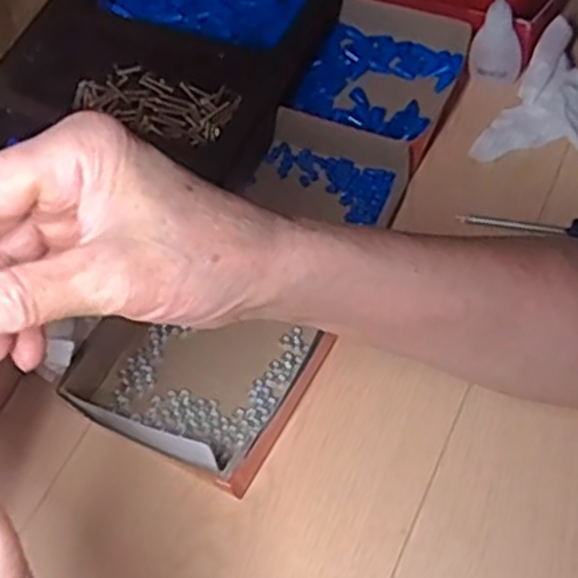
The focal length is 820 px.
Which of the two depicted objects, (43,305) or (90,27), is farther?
(90,27)

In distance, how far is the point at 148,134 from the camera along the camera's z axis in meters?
0.591

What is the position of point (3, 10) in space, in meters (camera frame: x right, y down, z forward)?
(-0.198, -0.194, 0.584)

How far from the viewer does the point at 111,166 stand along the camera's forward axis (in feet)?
0.961

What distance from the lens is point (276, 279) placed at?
12.34 inches

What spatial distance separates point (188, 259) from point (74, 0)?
0.416m

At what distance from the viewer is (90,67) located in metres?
0.622

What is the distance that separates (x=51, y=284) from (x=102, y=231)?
0.026m

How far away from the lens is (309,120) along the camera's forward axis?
54.2 cm

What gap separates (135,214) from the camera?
29.3 centimetres

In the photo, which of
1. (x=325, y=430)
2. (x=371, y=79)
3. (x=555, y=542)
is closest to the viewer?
(x=555, y=542)

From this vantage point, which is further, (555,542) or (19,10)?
(19,10)

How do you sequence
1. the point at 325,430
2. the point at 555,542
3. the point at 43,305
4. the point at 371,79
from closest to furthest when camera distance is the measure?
the point at 43,305 < the point at 555,542 < the point at 325,430 < the point at 371,79

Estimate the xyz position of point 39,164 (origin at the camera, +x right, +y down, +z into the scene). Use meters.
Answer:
(-0.086, -0.043, 0.290)

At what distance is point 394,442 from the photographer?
0.461 m

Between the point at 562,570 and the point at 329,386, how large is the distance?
0.162m

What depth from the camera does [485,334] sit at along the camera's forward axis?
0.364 meters

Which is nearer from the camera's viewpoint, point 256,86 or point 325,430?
point 325,430

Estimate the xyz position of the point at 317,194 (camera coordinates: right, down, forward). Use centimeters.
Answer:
(1.9, -6.4, 55.3)

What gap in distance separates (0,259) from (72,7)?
0.366m

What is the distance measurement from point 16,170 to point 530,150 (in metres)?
0.363

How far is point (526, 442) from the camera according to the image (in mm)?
451

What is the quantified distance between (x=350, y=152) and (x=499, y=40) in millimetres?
129
